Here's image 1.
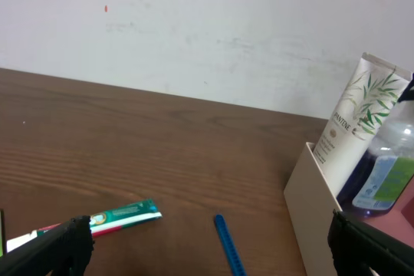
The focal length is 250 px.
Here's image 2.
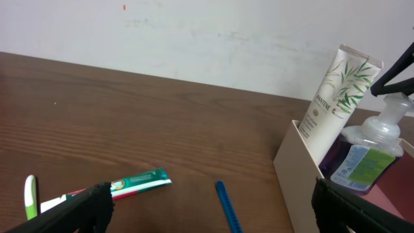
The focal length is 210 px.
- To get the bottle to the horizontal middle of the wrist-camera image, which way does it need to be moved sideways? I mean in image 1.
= left
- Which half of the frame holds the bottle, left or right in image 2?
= right
